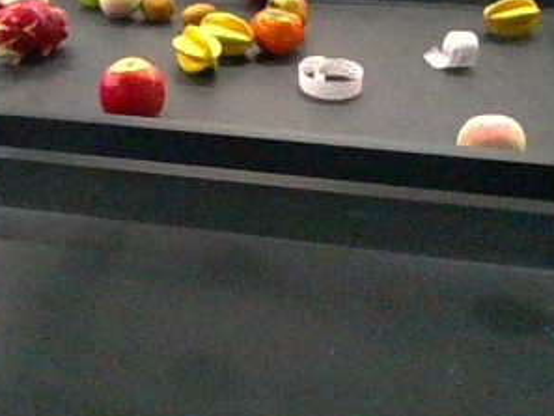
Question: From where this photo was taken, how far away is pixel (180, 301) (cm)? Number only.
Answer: 74.2

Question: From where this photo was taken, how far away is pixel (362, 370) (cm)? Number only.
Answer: 68.7

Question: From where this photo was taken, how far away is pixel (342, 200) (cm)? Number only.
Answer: 80.3

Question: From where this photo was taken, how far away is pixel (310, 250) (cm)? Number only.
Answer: 81.9

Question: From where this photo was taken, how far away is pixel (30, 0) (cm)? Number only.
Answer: 121.7

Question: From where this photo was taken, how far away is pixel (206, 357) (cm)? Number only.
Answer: 68.6

